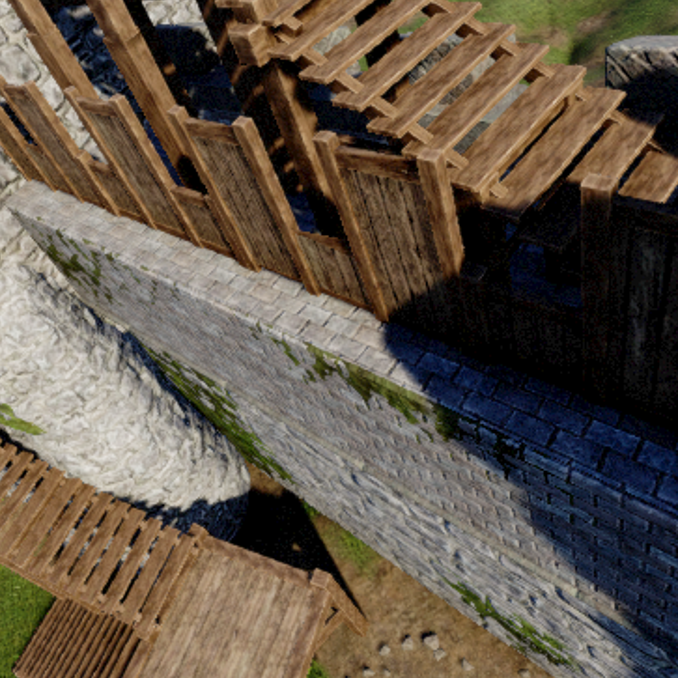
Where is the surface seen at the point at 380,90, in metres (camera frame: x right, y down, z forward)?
(0.34, -2.09, 4.73)

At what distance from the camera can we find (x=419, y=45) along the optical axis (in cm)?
501

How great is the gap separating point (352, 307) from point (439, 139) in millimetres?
2159

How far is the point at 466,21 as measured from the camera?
17.0ft

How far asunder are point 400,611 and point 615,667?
17.3ft

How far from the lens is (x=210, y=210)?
21.9 feet

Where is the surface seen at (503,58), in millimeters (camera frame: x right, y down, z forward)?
(1507, -2579, 5183)

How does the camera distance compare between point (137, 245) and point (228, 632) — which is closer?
point (137, 245)

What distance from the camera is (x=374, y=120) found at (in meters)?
4.80

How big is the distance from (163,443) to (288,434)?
326cm

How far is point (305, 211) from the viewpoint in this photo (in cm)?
919

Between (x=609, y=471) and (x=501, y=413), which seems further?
(x=501, y=413)

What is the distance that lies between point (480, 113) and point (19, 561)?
39.5 ft

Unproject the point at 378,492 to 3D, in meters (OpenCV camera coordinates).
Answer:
(0.65, 2.50, 10.76)

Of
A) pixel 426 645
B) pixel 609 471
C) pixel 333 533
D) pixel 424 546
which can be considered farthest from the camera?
pixel 333 533

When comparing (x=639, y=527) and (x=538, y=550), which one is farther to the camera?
(x=538, y=550)

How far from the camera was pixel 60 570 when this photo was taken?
12.2 m

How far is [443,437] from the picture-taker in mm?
5719

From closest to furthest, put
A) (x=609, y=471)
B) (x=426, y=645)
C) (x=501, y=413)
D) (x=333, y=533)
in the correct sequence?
(x=609, y=471) < (x=501, y=413) < (x=426, y=645) < (x=333, y=533)

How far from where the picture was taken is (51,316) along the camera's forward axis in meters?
10.7

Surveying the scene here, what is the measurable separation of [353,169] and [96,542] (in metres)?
10.9

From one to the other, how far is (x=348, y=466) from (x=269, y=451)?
3.80 meters

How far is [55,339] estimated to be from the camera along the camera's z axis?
10.8m
